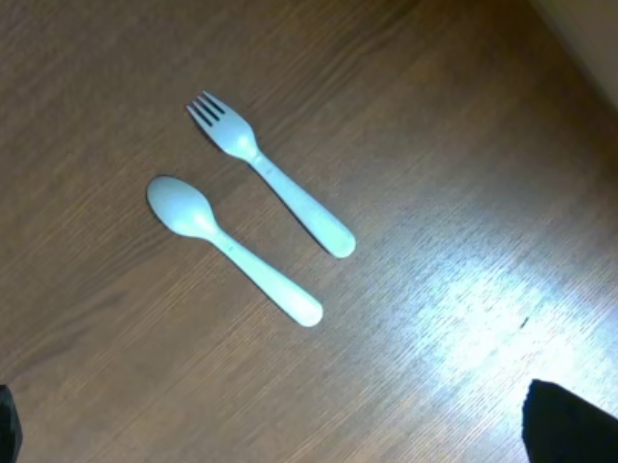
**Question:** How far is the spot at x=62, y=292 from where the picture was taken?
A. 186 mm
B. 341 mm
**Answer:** B.

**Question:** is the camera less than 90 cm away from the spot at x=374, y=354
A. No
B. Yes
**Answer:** B.

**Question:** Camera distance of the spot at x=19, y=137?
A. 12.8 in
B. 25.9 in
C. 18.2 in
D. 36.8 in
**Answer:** A.

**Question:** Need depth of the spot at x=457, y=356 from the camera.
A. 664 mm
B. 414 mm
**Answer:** B.

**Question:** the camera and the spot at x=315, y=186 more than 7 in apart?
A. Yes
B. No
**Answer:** A.

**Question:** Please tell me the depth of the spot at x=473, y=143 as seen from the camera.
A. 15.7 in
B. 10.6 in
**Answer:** A.

